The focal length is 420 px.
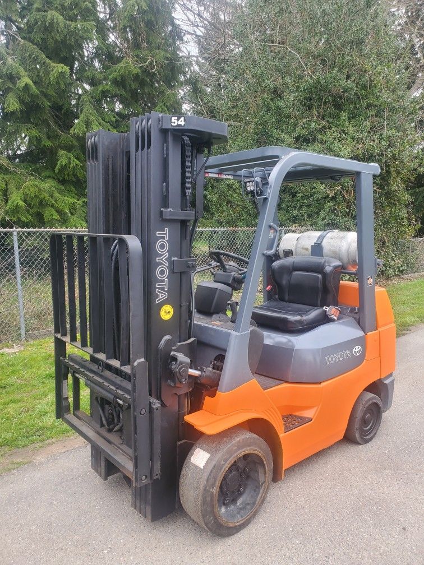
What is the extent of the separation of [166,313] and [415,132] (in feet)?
37.6

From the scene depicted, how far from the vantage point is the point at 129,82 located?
1158 centimetres

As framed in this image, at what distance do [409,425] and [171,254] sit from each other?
3.18 m

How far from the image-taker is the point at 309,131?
1027 cm

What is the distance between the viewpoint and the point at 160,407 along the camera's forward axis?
2402 mm

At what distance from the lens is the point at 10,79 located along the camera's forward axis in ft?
31.9

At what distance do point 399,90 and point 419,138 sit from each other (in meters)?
1.43

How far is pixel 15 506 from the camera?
294cm

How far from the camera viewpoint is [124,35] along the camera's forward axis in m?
11.8

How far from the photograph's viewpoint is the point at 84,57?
11180 millimetres

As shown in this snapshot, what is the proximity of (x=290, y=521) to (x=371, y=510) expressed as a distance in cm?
60

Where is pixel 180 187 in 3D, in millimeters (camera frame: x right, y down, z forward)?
(-185, -566, 2508)

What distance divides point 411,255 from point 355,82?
564cm

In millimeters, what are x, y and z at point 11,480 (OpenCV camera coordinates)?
(-1547, 1525, 3250)

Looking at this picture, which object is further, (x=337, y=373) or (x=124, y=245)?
(x=337, y=373)

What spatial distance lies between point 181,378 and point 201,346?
0.46 metres

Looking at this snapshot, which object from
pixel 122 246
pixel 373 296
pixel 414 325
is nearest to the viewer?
pixel 122 246

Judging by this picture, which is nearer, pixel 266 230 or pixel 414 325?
pixel 266 230

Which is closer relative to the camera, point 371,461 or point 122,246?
point 122,246

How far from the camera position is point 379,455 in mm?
3635

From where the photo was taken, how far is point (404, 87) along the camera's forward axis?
11.0m

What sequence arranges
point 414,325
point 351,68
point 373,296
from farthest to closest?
point 351,68, point 414,325, point 373,296

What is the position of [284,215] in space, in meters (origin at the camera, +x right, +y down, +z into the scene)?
(1.82, -1.68, 10.59)
